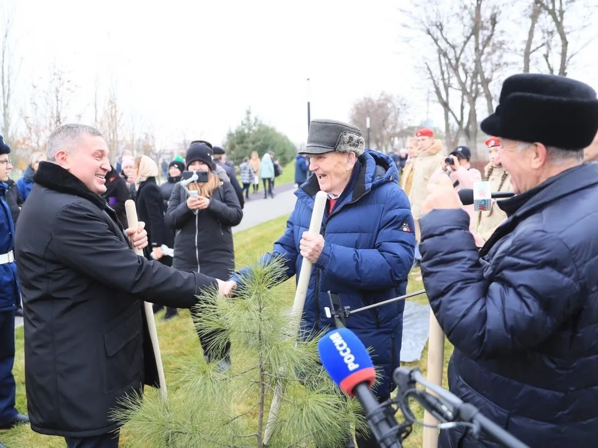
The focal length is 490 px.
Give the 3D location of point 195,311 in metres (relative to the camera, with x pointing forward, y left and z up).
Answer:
(2.57, 0.53, -0.45)

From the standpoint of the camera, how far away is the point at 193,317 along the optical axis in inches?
85.6

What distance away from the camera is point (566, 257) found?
1.28 meters

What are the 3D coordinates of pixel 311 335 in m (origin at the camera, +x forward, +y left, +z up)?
(2.23, -0.06, -0.50)

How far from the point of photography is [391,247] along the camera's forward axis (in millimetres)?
2454

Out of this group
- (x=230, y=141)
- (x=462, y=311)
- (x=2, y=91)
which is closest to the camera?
(x=462, y=311)

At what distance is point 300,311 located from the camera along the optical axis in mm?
2157

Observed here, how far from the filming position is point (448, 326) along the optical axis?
1391 millimetres

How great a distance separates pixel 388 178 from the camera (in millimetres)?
2571

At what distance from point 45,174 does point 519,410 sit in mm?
2162

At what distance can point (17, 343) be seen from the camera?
5.44 m

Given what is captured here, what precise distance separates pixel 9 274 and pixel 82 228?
6.49ft

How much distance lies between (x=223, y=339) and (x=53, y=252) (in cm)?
95

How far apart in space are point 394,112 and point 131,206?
47.5 metres

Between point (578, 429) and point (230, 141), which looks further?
point (230, 141)

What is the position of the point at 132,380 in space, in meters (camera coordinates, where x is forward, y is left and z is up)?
(2.48, 0.82, -0.78)

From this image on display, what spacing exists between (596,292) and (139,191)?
5.57 meters

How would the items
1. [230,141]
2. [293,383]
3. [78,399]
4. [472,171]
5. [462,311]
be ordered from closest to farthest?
[462,311]
[293,383]
[78,399]
[472,171]
[230,141]

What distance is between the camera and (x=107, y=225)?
2327 millimetres

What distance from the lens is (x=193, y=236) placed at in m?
4.70

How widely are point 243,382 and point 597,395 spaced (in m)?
1.18

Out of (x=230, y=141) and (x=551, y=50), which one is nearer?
(x=551, y=50)

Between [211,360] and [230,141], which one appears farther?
[230,141]
